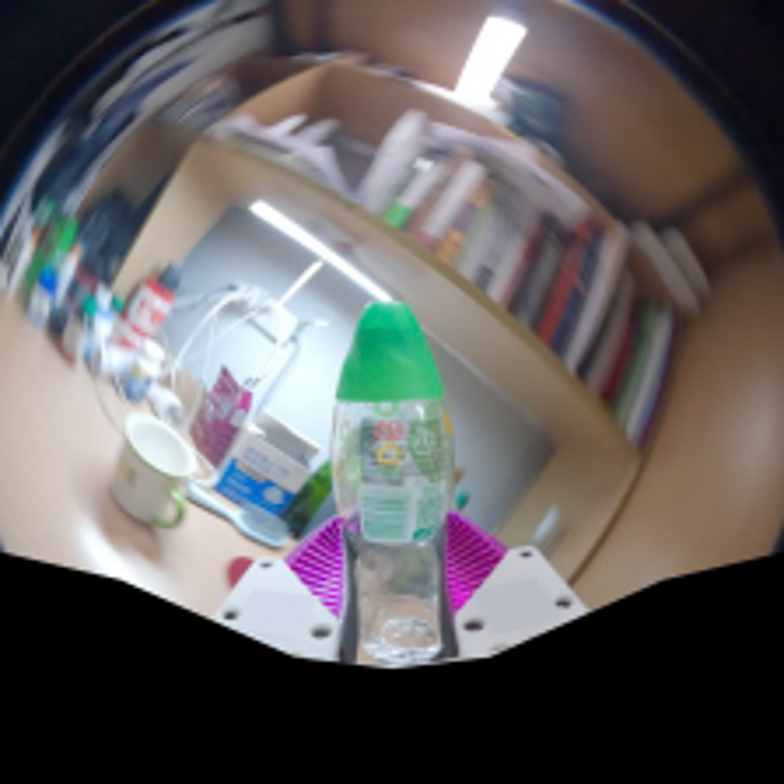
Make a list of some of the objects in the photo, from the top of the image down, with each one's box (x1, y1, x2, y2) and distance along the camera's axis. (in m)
1. book: [406, 147, 472, 238]; 0.398 m
2. book: [385, 154, 448, 228]; 0.407 m
3. book: [416, 158, 486, 252]; 0.385 m
4. book: [434, 178, 494, 262]; 0.392 m
5. book: [486, 206, 539, 308]; 0.417 m
6. book: [511, 217, 570, 329]; 0.408 m
7. book: [536, 220, 595, 346]; 0.390 m
8. book: [564, 224, 630, 371]; 0.376 m
9. book: [553, 231, 602, 357]; 0.389 m
10. red bottle: [116, 266, 182, 350]; 0.452 m
11. book: [581, 273, 634, 396]; 0.388 m
12. book: [612, 304, 658, 430]; 0.437 m
13. white mug: [112, 413, 200, 528]; 0.232 m
14. green bottle: [280, 462, 332, 539]; 0.503 m

